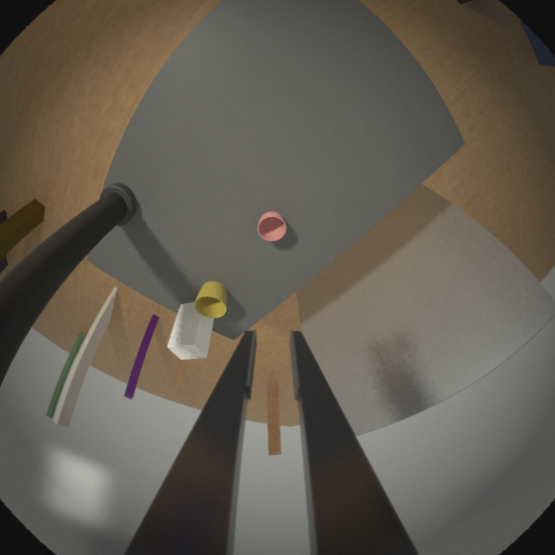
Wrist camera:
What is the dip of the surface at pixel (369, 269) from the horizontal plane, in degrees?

90

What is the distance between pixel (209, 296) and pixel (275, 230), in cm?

24

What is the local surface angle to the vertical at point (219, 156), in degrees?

90

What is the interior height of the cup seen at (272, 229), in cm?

3

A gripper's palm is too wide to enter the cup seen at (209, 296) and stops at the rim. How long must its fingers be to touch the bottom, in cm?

5

